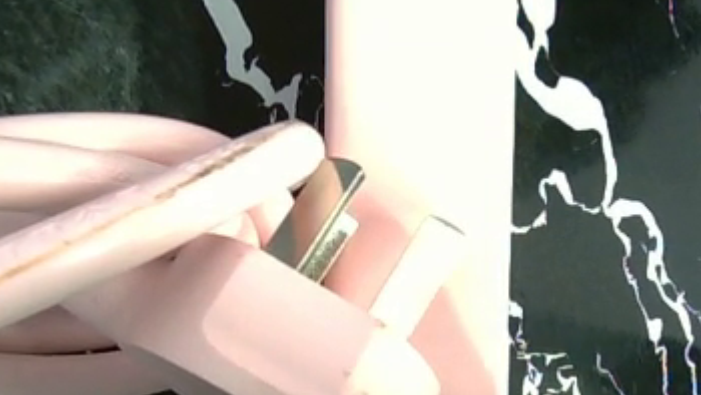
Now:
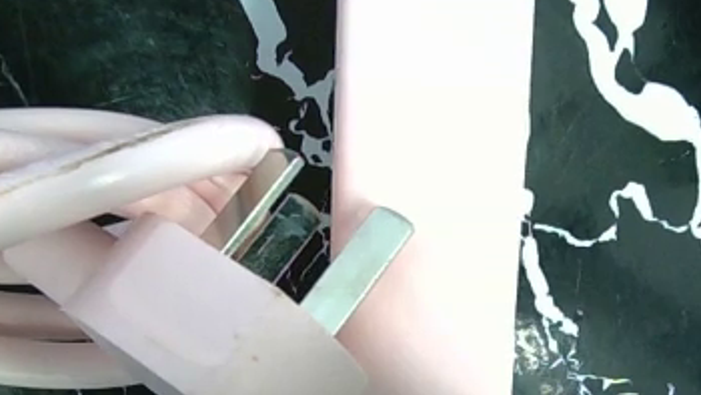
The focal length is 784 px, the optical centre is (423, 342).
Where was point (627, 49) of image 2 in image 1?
[543, 46]
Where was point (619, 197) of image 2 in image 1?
[546, 184]
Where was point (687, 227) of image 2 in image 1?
[600, 208]
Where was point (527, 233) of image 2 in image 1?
hidden
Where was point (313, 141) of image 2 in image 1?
hidden
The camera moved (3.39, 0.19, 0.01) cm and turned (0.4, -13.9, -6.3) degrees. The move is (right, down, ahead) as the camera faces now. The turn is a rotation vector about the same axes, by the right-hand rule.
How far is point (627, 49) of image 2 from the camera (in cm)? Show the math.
Match in image 1: (543, 46)
Lens distortion: small
With the camera's turn undone = (543, 46) rotated by (-0.4, 13.9, 6.3) degrees = (784, 57)
Shift in x = 784 - 627 = 157 px
Pixels from centre = 784 - 423 = 361 px
Depth = (focal length * move right - pixels from centre * move ahead) / shift = (784 * 3.39 - 361 * 0.01) / 157 = (2657.76 - 3.61) / 157 = 2654.15 / 157 = 16.9 cm
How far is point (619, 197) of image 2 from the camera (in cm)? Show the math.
Match in image 1: (546, 184)
Lens distortion: small
With the camera's turn undone = (546, 184) rotated by (-0.4, 13.9, 6.3) degrees = (770, 205)
Shift in x = 770 - 619 = 151 px
Pixels from centre = 770 - 423 = 347 px
Depth = (focal length * move right - pixels from centre * move ahead) / shift = (784 * 3.39 - 347 * 0.01) / 151 = (2657.76 - 3.47) / 151 = 2654.29 / 151 = 17.6 cm
